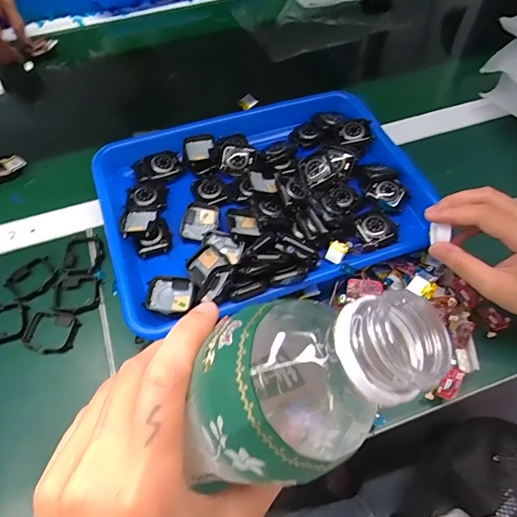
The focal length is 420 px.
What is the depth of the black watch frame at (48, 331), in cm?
39.7
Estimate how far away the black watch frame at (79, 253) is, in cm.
44.2
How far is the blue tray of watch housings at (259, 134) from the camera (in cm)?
45.1
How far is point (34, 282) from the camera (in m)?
0.423
